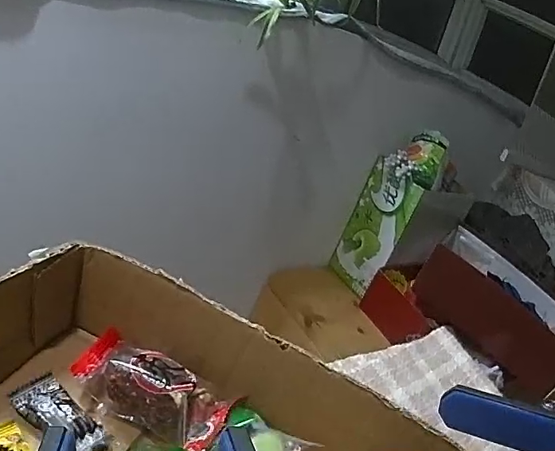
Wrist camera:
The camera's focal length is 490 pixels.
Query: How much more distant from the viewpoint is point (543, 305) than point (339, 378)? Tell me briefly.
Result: Estimated 60.4 centimetres.
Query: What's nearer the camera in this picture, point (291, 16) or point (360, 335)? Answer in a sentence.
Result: It's point (291, 16).
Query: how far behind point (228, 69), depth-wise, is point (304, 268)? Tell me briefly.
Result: Something like 32.6 centimetres.
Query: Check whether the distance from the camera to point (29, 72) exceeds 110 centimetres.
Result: No.
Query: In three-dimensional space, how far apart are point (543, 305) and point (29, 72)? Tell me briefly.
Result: Approximately 90.4 centimetres.
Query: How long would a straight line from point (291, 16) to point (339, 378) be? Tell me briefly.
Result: 50.6 centimetres
